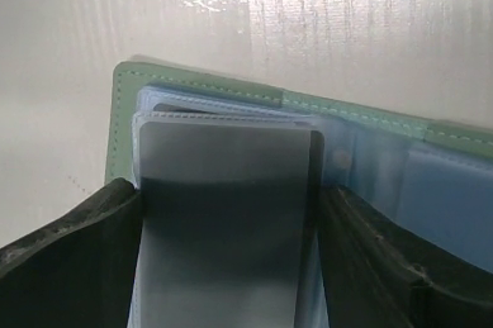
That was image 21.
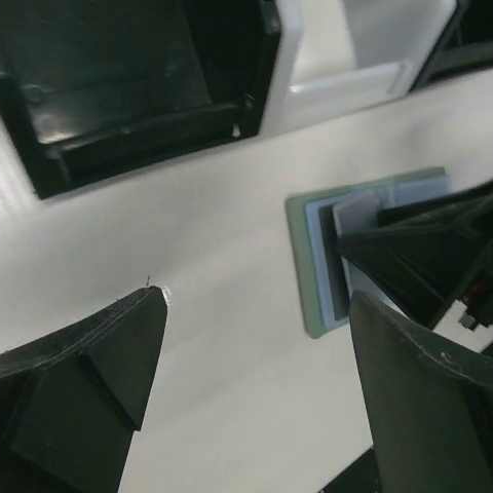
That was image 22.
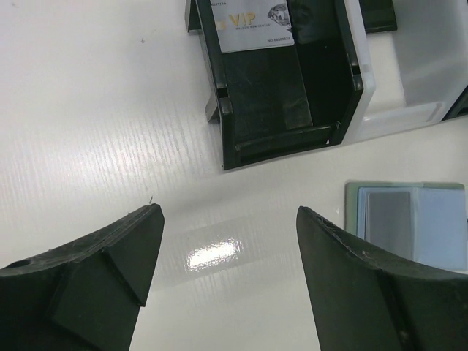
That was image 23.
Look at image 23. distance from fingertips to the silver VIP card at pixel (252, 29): 0.218 m
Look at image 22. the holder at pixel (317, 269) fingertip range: 0.142 m
